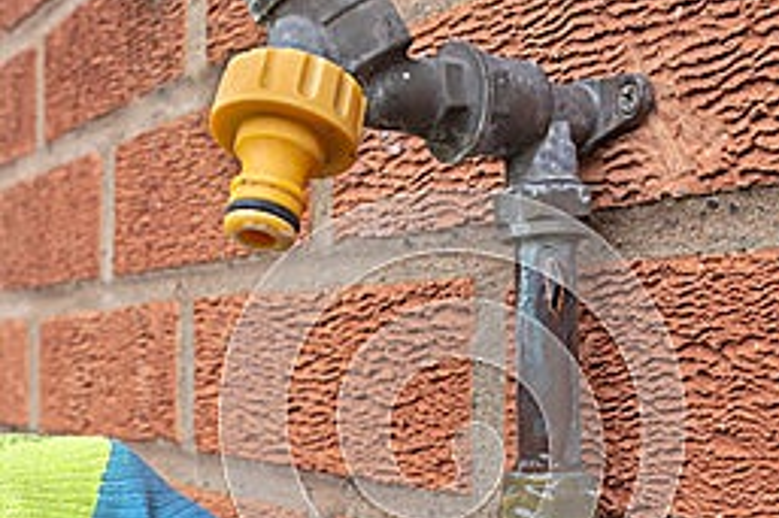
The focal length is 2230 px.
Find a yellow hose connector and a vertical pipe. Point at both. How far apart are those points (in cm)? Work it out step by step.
Yellow hose connector: pixel (283, 137), depth ≈ 52.5 cm
Vertical pipe: pixel (547, 355), depth ≈ 60.8 cm
Gap across the image ≈ 8.2 cm
Depth gap = 60.8 - 52.5 = 8.3 cm
Total distance = √(gap across the image² + depth gap²) = √(8.2² + 8.3²) = 11.7 cm
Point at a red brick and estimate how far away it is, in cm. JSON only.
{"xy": [662, 31], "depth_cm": 61.4}
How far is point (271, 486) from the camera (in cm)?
62.9
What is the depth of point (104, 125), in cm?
99.9
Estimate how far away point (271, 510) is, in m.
0.63
